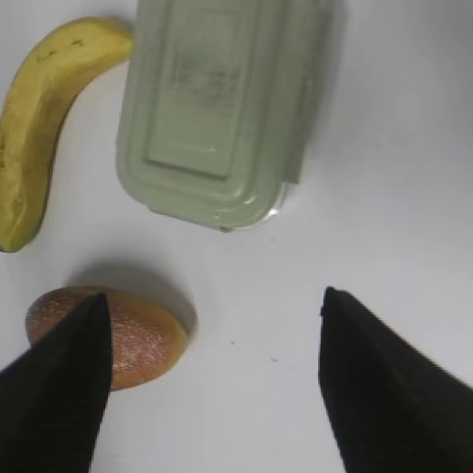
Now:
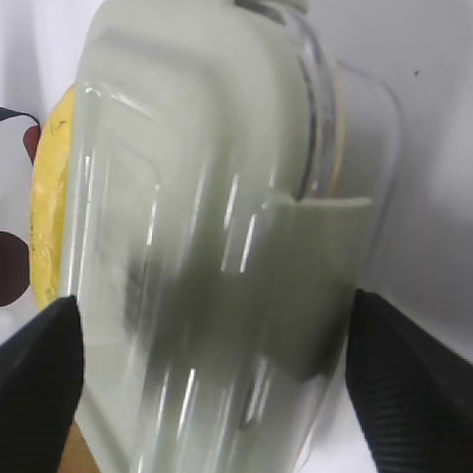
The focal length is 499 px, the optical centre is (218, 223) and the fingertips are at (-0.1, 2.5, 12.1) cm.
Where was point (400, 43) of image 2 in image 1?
out of view
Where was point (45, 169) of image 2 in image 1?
[23, 93]
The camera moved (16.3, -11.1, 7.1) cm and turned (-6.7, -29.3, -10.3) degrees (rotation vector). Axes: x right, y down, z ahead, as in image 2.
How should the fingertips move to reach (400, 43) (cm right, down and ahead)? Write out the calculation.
In image 1: out of view, so can't triangulate
Estimated depth ≈ 12.9 cm
Right of the camera = (x - centre x) × depth / focal length = (400 - 218) × 12.9 / 499 = 4.7 cm
Down from the camera = (y - centre y) × depth / focal length = (43 - 223) × 12.9 / 499 = -4.7 cm
From the fingertips = (right, down, depth) - fingertips = (4.7, -4.7, 12.9) - (-0.1, 2.5, 12.1) = (4.8, -7.2, 0.8) cm
Between the fingers? no
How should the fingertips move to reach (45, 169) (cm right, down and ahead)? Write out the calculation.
In image 1: (23, 93)
Lens distortion: small
With the camera's turn undone = (23, 93) rotated by (6.7, 29.3, 10.3) degrees = (316, 26)
Disparity in x = 316 - 45 = 271 px
Pixels from centre = 316 - 218 = 98 px
Depth = (focal length × move right - pixels from centre × move ahead) / disparity = (499 × 16.3 - 98 × 7.1) / 271 = (8133.7 - 695.8) / 271 = 7437.9 / 271 = 27.4 cm
Right of the camera = (x - centre x) × depth / focal length = (45 - 218) × 27.4 / 499 = -9.5 cm
Down from the camera = (y - centre y) × depth / focal length = (169 - 223) × 27.4 / 499 = -3.0 cm
From the fingertips = (right, down, depth) - fingertips = (-9.5, -3.0, 27.4) - (-0.1, 2.5, 12.1) = (-9.4, -5.5, 15.3) cm
Between the fingers? no
